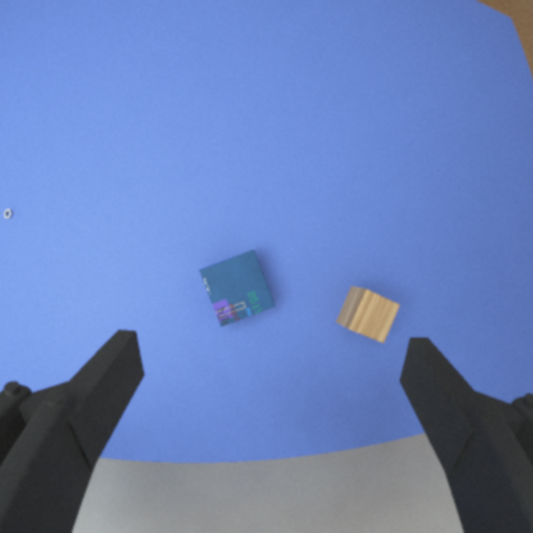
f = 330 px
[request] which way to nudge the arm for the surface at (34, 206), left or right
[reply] Left.
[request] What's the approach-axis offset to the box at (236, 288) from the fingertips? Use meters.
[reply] About 0.263 meters.
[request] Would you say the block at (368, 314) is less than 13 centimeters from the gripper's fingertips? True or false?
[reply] False.
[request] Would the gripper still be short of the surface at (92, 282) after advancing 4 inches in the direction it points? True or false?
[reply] True.
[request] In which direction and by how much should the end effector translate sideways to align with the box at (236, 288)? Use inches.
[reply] Left: 1.8 inches.
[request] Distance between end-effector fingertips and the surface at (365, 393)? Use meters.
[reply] About 0.387 meters.
